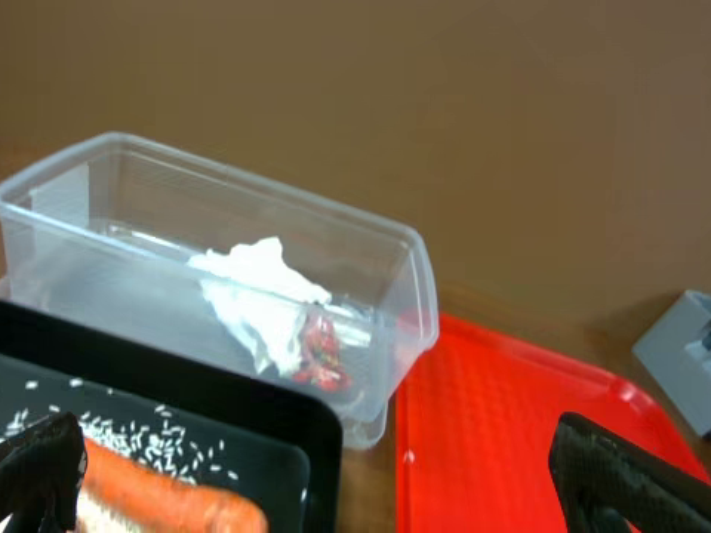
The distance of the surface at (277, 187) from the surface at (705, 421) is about 0.516 metres.
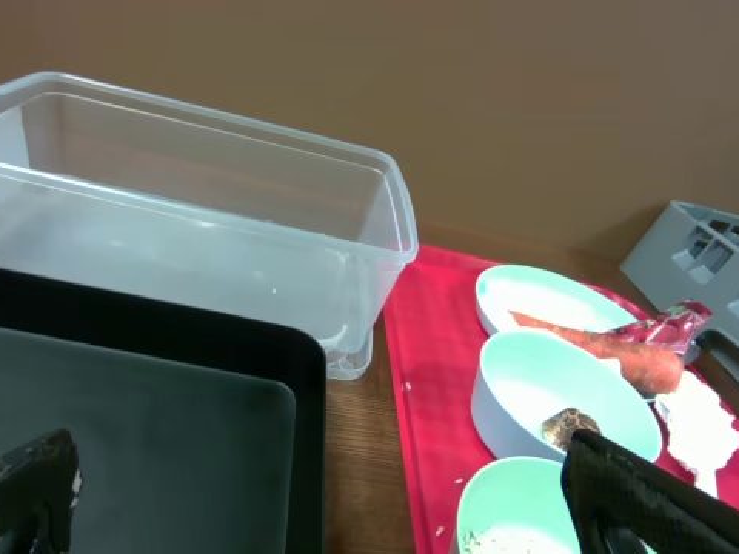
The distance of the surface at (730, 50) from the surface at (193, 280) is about 0.602 metres.
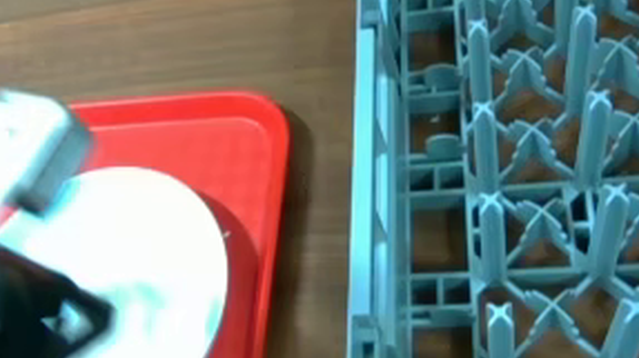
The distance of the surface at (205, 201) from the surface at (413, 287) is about 0.152 metres.
